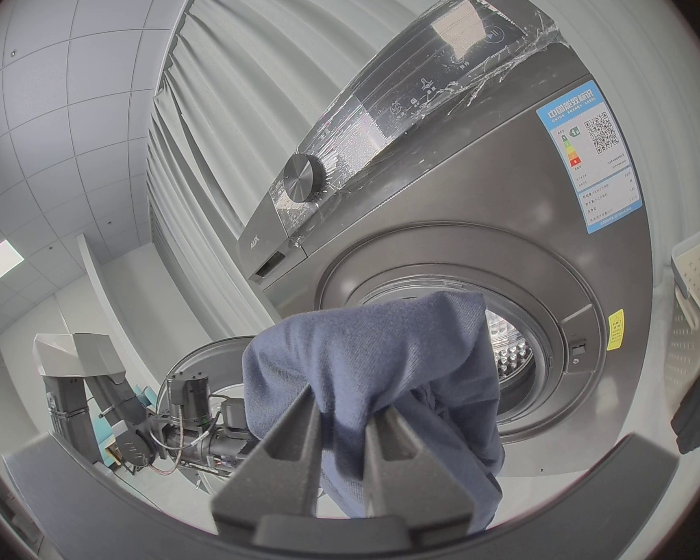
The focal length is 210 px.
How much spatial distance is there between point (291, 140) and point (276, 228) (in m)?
0.732

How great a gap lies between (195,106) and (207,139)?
0.305 metres

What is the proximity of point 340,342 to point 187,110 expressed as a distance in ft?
6.316

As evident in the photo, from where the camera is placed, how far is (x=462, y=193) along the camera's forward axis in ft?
0.544

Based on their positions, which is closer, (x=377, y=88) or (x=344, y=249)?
(x=377, y=88)

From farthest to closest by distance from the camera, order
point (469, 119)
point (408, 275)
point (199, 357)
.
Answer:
point (199, 357)
point (408, 275)
point (469, 119)

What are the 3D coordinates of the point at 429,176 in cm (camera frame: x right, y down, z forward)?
(7.3, -9.3, 17.3)

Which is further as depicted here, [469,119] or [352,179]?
[352,179]

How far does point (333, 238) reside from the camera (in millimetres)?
267

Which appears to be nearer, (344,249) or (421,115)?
(421,115)

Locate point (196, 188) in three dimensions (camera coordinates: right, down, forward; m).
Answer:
(-1.171, -0.693, 1.282)

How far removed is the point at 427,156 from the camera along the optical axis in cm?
16.3

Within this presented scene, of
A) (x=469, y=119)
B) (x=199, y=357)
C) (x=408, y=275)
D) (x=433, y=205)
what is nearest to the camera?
(x=469, y=119)

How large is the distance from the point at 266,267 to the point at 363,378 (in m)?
0.364

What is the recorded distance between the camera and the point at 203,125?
0.978 m

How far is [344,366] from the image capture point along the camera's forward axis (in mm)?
67

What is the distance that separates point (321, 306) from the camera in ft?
1.228

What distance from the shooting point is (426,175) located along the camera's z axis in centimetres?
17.3

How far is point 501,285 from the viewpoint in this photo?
0.196 m

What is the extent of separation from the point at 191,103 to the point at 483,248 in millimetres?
1871

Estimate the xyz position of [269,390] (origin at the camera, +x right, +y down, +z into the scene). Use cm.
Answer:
(-3.8, 5.4, 9.1)

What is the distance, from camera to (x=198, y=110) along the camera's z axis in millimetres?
936

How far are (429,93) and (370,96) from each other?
58 mm
